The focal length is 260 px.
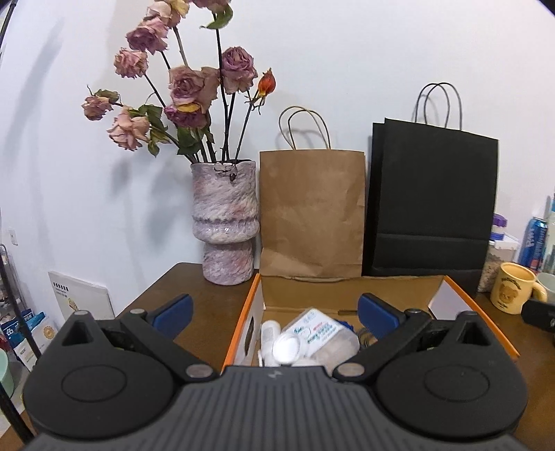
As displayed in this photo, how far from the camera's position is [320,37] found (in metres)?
0.436

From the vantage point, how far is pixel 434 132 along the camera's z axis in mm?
367

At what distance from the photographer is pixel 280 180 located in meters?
0.496

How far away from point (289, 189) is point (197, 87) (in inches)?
10.06

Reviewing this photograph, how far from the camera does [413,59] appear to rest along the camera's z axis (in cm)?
41.3

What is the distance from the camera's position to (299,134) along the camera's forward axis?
511mm

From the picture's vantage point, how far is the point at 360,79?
0.452 m

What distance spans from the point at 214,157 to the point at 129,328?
0.439m

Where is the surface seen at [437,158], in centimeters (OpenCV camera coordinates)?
(28.1, -12.9, 37.6)

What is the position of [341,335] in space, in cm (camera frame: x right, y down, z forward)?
(7.6, 12.2, 28.1)

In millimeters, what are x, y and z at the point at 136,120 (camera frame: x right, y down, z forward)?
(-225, -178, 346)

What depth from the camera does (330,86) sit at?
469 mm

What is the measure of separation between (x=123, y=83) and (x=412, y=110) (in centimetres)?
72.4

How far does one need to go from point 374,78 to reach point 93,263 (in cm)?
96.7

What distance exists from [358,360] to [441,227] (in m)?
0.440

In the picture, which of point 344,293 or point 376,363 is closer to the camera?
point 376,363

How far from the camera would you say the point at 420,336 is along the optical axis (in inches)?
3.04

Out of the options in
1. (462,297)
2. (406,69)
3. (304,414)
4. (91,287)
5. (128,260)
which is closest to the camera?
(304,414)

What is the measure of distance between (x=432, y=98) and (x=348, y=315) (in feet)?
1.588

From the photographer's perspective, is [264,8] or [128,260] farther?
[128,260]

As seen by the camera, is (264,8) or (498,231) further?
(264,8)

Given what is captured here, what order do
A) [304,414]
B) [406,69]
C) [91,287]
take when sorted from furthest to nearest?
[91,287] → [406,69] → [304,414]

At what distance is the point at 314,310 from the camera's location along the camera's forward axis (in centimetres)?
33.0
